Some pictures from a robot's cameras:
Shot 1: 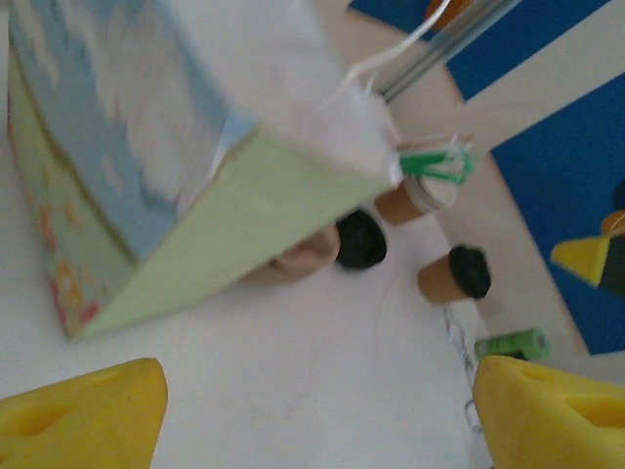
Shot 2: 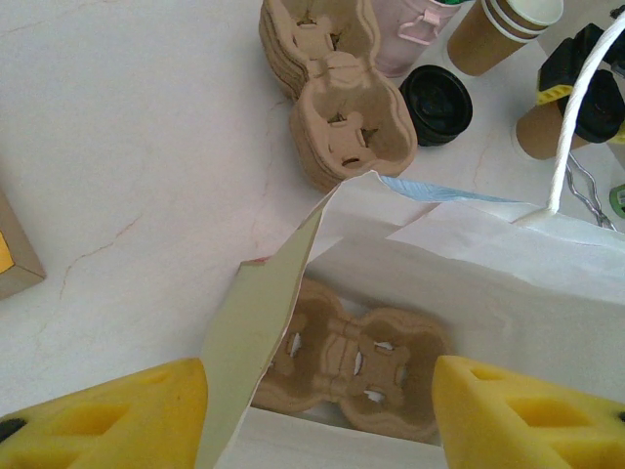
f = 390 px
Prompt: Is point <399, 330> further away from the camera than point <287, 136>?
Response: Nope

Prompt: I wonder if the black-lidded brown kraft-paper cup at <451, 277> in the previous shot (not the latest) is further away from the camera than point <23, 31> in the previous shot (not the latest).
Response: Yep

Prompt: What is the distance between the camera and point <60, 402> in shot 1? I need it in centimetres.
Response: Point <60, 402> in shot 1 sits about 7.1 centimetres away.

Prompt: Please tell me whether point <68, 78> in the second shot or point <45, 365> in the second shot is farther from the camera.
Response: Point <68, 78> in the second shot is further away.

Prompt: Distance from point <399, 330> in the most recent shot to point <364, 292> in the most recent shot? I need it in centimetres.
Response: It comes to 5.0 centimetres.

